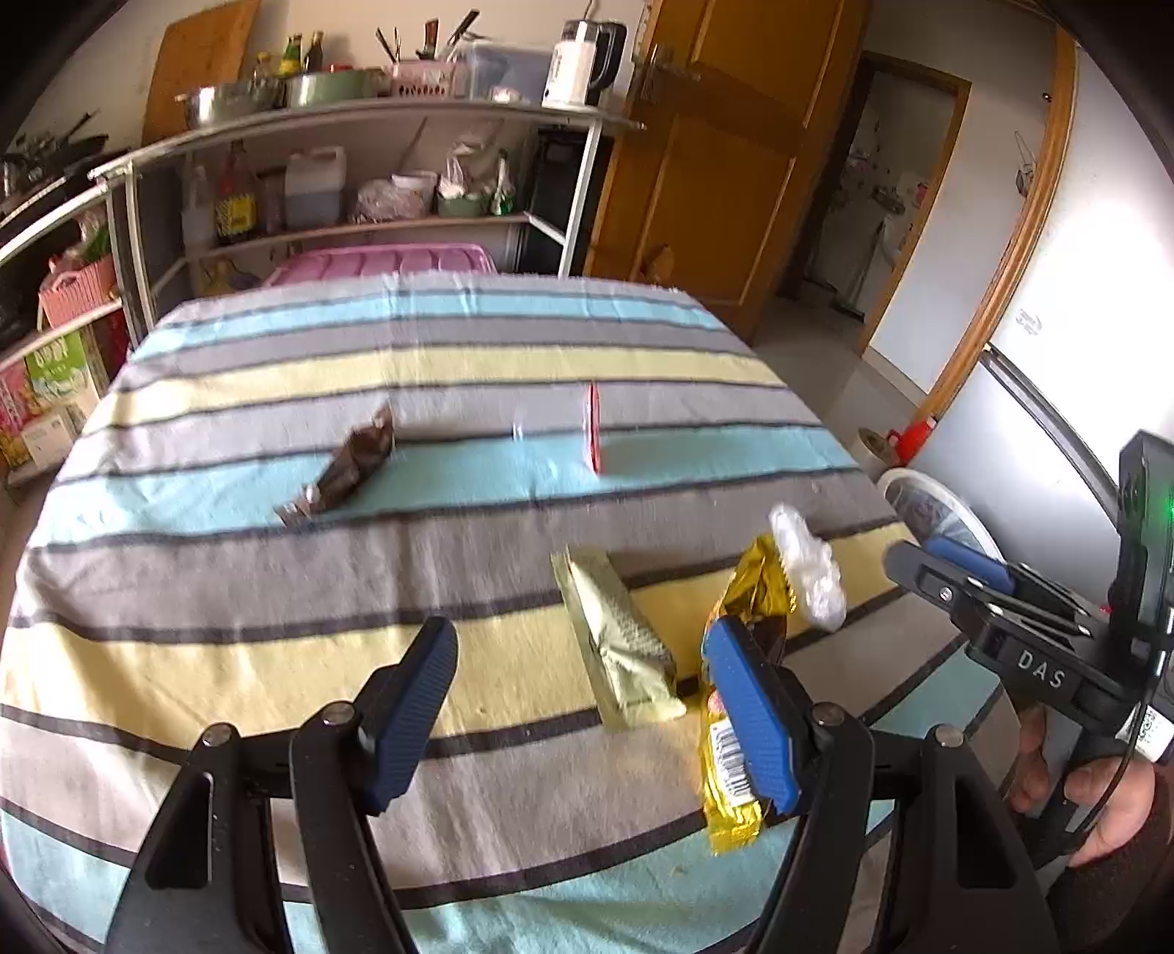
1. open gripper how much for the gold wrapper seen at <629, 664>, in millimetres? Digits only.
28
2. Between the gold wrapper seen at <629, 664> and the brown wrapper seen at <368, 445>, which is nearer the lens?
gold wrapper
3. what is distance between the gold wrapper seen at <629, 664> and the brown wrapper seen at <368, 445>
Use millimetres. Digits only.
156
